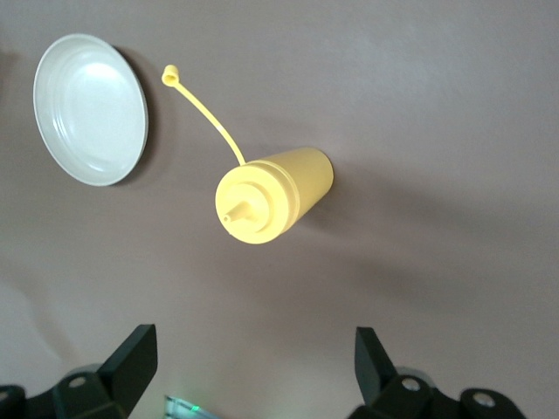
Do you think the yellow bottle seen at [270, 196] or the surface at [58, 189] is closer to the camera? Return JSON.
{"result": "yellow bottle seen at [270, 196]"}
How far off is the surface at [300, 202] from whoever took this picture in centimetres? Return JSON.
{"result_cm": 27.0}
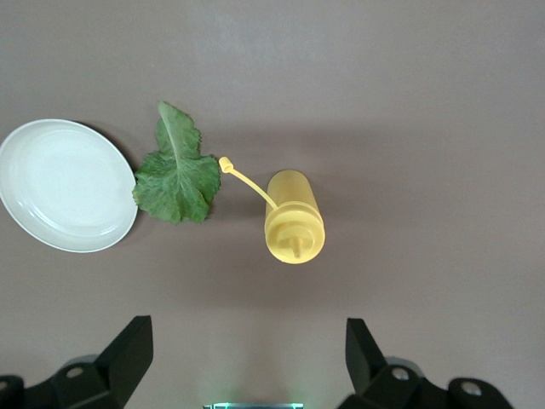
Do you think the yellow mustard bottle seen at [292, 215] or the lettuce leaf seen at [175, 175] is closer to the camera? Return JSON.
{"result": "yellow mustard bottle"}
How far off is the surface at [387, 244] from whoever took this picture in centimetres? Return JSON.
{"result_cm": 52.5}
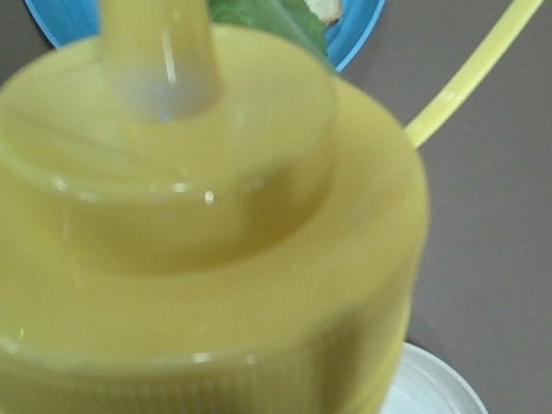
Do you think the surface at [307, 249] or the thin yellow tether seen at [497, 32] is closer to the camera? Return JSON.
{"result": "surface at [307, 249]"}
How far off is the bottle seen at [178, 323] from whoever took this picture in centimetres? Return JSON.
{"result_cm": 7.3}
